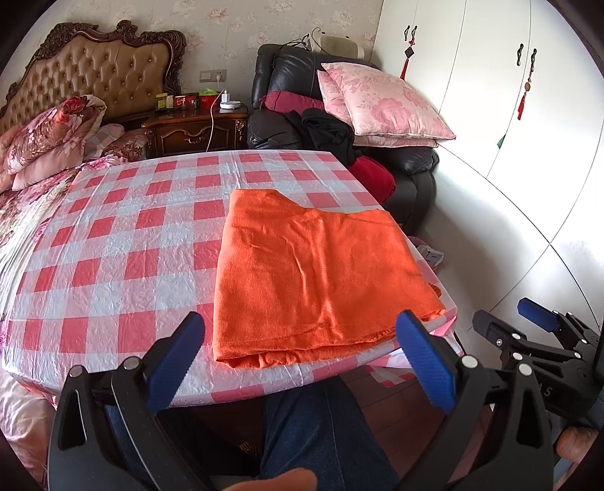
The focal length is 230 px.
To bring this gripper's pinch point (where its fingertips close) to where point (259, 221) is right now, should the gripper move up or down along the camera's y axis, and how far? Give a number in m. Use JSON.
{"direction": "up", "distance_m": 0.076}

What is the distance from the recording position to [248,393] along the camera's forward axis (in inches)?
8.24

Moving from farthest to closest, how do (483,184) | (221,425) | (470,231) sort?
1. (470,231)
2. (483,184)
3. (221,425)

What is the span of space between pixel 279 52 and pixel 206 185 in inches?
44.63

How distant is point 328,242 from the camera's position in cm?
34.1

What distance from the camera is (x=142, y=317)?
0.234 meters

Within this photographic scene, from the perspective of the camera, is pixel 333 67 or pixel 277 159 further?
pixel 333 67

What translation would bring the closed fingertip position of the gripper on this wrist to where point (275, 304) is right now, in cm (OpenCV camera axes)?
(-3.0, 3.0, 13.4)

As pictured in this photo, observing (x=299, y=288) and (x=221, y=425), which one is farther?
(x=221, y=425)

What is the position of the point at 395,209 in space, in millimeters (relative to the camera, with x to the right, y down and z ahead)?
(420, -177, 969)

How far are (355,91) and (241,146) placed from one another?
2.229 feet

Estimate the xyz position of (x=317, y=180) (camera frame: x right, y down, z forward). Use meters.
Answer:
(0.039, -0.164, 0.541)

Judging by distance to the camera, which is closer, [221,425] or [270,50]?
[221,425]

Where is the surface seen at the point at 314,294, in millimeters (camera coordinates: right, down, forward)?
(16, 57, 284)

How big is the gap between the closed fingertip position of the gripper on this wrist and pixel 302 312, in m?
0.137

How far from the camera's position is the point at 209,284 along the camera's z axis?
0.291m

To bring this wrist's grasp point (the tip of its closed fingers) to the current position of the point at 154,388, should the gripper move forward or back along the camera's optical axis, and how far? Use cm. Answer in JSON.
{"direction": "back", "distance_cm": 7.3}

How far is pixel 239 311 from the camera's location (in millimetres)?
252

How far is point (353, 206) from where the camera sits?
19.10 inches

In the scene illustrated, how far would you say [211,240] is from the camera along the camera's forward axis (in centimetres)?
34.8

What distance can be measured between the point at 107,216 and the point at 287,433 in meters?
0.506

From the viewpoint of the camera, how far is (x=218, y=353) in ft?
0.679

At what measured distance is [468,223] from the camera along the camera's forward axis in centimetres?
86.5

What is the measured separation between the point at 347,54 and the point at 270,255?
143.4 cm

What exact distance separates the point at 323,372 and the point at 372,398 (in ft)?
2.295

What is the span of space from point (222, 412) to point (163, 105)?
5.266ft

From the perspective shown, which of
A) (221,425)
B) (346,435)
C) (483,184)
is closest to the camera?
(346,435)
